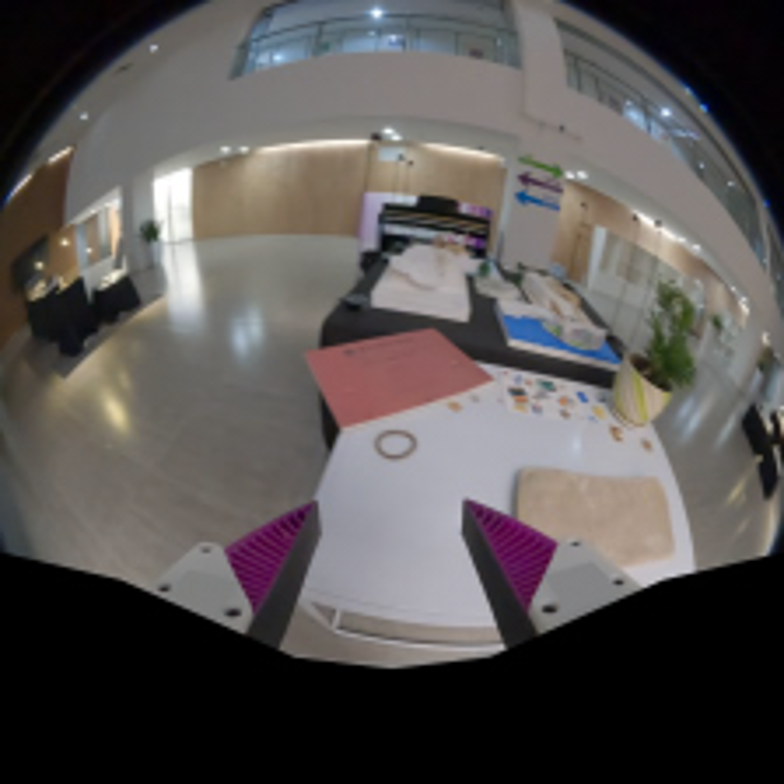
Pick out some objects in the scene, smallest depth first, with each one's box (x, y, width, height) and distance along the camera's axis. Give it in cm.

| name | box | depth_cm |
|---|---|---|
| beige folded cloth | [514, 469, 162, 98] | 38.4 |
| red folder | [304, 329, 190, 98] | 67.5 |
| blue folder | [500, 315, 120, 49] | 94.4 |

